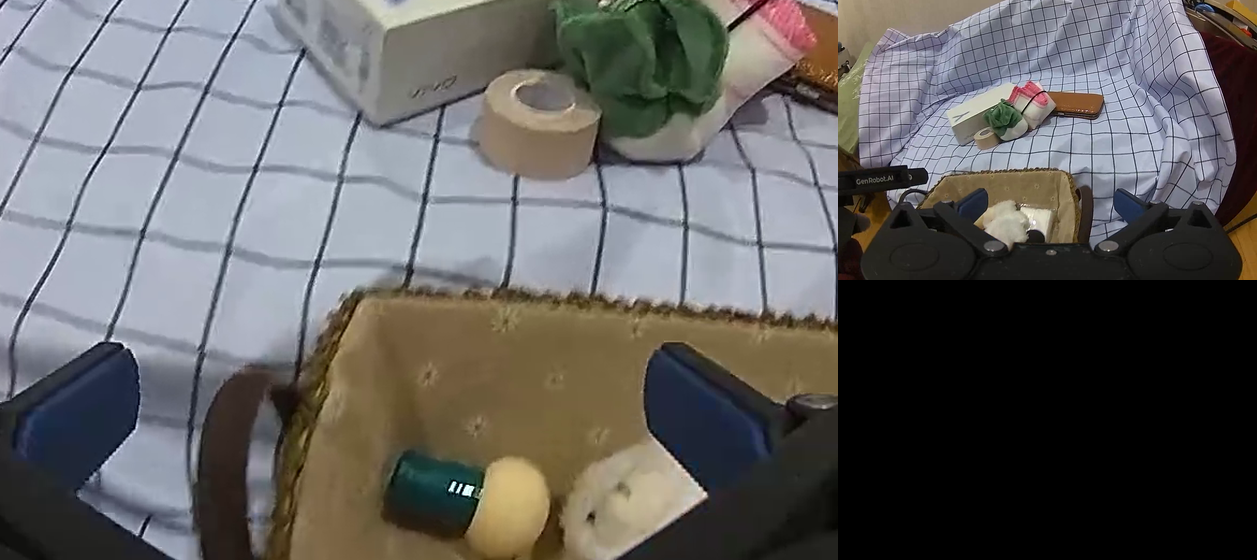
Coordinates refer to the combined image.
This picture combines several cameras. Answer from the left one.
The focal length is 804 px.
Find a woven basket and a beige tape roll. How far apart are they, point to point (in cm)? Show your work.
Woven basket: at (606, 309), depth ≈ 27.7 cm
Beige tape roll: at (541, 120), depth ≈ 31.4 cm
Difference across the image ≈ 7.1 cm
Depth difference = 31.4 − 27.7 = 3.7 cm
Total distance = √(difference across the image² + depth difference²) = √(7.1² + 3.7²) = 8.0 cm
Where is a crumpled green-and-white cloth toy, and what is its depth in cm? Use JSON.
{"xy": [649, 78], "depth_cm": 30.1}
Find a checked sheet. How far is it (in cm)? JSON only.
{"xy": [176, 152], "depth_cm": 32.2}
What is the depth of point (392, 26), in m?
0.308
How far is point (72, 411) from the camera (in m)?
0.109
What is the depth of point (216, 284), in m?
0.284
